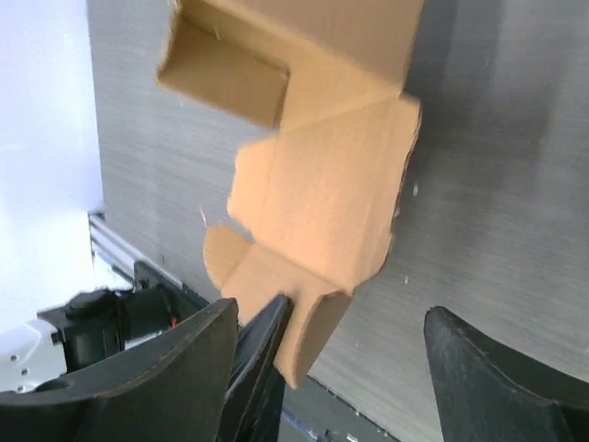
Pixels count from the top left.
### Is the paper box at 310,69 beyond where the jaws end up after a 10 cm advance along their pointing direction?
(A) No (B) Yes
B

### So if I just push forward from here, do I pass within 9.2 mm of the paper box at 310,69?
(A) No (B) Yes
A

